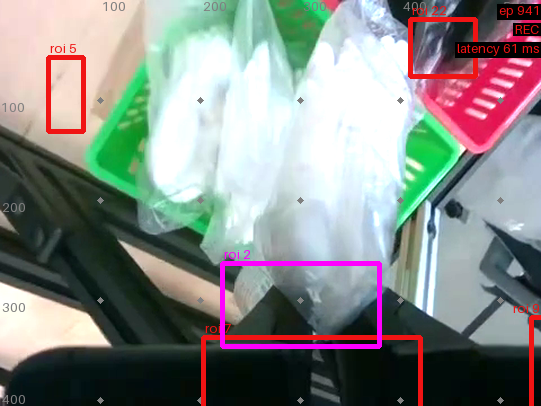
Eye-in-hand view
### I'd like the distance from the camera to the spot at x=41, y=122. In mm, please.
200

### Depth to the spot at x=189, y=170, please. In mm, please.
144

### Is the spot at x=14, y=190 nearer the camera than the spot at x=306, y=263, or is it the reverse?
spot at x=306, y=263

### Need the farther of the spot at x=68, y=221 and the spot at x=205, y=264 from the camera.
spot at x=205, y=264

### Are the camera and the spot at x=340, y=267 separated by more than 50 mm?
Yep.

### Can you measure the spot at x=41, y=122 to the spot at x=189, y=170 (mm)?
111

